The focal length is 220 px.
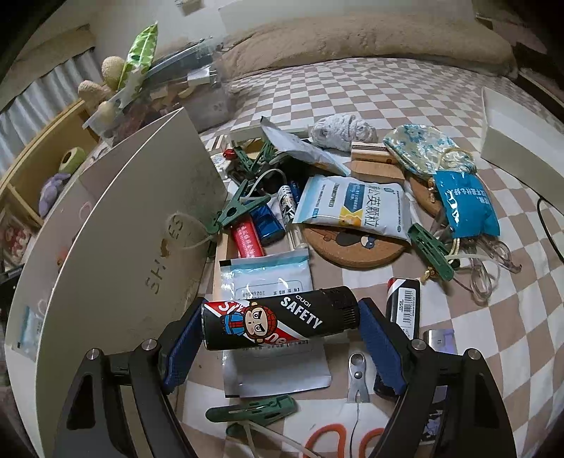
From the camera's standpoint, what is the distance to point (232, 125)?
15.29 inches

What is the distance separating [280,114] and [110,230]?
1.194 ft

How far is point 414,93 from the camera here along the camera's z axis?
0.321 metres

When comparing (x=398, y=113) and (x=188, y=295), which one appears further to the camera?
(x=398, y=113)

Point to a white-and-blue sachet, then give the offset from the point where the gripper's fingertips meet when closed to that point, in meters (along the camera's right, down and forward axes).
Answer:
(266, 273), offset (-0.014, -0.014, 0.027)

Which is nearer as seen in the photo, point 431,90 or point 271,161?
point 271,161

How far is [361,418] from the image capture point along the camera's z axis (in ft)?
0.297

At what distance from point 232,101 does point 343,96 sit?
0.865 feet

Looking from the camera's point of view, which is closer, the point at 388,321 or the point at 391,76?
the point at 388,321

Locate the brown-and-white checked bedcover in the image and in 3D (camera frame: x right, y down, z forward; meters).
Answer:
(353, 92), at (0.145, -0.317, 0.363)

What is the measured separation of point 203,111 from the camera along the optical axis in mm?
395

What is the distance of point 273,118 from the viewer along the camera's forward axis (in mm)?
356

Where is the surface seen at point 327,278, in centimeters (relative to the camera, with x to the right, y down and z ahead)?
(3.2, 2.7, 15.9)

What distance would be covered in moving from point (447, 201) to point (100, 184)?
42.8cm

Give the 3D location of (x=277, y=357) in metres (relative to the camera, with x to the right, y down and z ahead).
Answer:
(-0.004, 0.072, 0.124)

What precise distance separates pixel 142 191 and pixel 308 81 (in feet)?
1.749

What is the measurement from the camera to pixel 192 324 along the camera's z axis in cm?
8.8

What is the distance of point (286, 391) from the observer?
0.113 m

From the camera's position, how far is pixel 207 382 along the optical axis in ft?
0.425
